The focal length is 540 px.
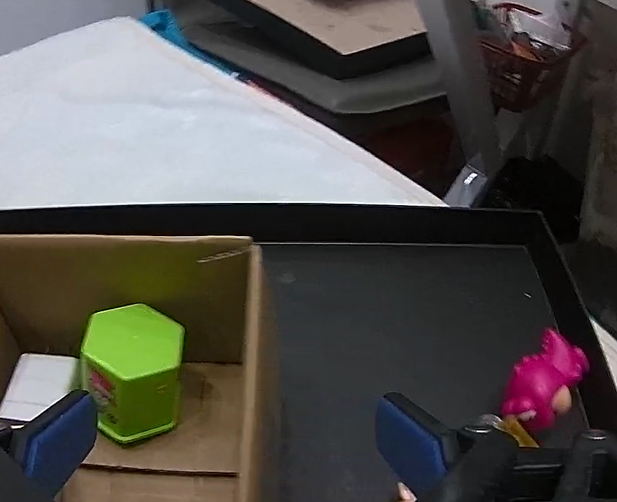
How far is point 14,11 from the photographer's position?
4.347 feet

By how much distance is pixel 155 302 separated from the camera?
0.258 metres

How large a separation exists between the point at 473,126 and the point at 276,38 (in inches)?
10.59

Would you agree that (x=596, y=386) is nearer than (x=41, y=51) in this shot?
Yes

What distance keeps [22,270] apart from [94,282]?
0.126 ft

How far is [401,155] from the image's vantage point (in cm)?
76.3

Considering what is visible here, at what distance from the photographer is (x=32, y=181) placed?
425 millimetres

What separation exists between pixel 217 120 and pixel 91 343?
0.316 meters

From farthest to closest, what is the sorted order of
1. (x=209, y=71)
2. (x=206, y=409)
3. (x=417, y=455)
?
(x=209, y=71), (x=206, y=409), (x=417, y=455)

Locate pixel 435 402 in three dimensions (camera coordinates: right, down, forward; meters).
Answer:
(0.074, 0.085, 0.295)

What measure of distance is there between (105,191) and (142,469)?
25.2cm

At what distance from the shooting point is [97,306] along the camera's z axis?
0.847 ft

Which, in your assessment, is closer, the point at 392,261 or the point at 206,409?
the point at 206,409

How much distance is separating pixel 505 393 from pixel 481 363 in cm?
2.6

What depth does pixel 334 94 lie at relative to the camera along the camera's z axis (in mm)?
598

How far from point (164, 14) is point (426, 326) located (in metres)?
0.611

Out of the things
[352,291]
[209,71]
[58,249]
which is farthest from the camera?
[209,71]

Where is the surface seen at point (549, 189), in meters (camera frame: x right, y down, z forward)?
(0.376, -0.096, 0.775)

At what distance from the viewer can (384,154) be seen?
2.371 ft

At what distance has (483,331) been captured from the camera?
13.09 inches

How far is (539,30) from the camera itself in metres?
0.663

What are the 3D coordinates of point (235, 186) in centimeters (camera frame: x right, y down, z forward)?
(-5.8, -5.1, 42.7)

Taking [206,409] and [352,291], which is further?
[352,291]
